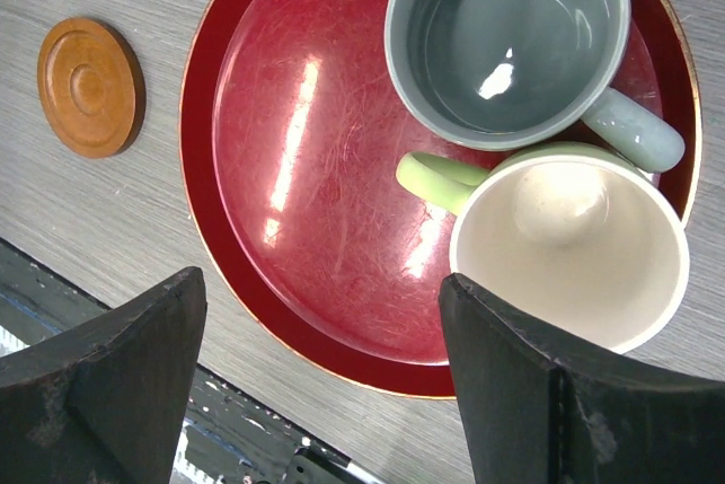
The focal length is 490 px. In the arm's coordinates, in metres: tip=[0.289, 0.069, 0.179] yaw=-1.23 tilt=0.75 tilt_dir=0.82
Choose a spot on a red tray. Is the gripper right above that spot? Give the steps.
Red tray: pixel (325, 243)
Where the gripper would land: (434, 193)
Gap right in the image ~ -0.075 m
Gap up in the image ~ -0.040 m
Image right, in the arm's axes = (cos(yaw), sin(yaw)) = (cos(-1.23), sin(-1.23)) = (0.334, -0.942)
Image up, in the arm's axes = (-sin(yaw), cos(yaw)) = (0.942, 0.334)
Move = gap right * image right + gap up * image up = -0.075 * (0.334, -0.942) + (-0.040) * (0.942, 0.334) = (-0.063, 0.057) m
New position = tip + move = (0.289, 0.069) + (-0.063, 0.057) = (0.226, 0.126) m
Distance to move = sqrt((-0.063)**2 + 0.057**2) = 0.085 m
Lined up (within 0.02 m)? 0.085 >= 0.02, so no
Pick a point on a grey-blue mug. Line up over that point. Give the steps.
Grey-blue mug: pixel (507, 24)
Where the gripper would land: (434, 193)
Gap right in the image ~ 0.038 m
Gap up in the image ~ 0.094 m
Image right, in the arm's axes = (cos(yaw), sin(yaw)) = (cos(-1.23), sin(-1.23)) = (0.334, -0.942)
Image up, in the arm's axes = (-sin(yaw), cos(yaw)) = (0.942, 0.334)
Move = gap right * image right + gap up * image up = 0.038 * (0.334, -0.942) + 0.094 * (0.942, 0.334) = (0.101, -0.004) m
New position = tip + move = (0.289, 0.069) + (0.101, -0.004) = (0.390, 0.065) m
Distance to move = sqrt(0.101**2 + (-0.004)**2) = 0.101 m
Lined up before the move (within 0.02 m)? 0.101 >= 0.02, so no
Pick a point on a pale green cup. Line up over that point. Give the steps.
Pale green cup: pixel (567, 238)
Where the gripper would land: (434, 193)
Gap right in the image ~ 0.076 m
Gap up in the image ~ -0.019 m
Image right, in the arm's axes = (cos(yaw), sin(yaw)) = (cos(-1.23), sin(-1.23)) = (0.334, -0.942)
Image up, in the arm's axes = (-sin(yaw), cos(yaw)) = (0.942, 0.334)
Move = gap right * image right + gap up * image up = 0.076 * (0.334, -0.942) + (-0.019) * (0.942, 0.334) = (0.007, -0.078) m
New position = tip + move = (0.289, 0.069) + (0.007, -0.078) = (0.296, -0.009) m
Distance to move = sqrt(0.007**2 + (-0.078)**2) = 0.078 m
Lined up before the move (within 0.02 m)? 0.078 >= 0.02, so no
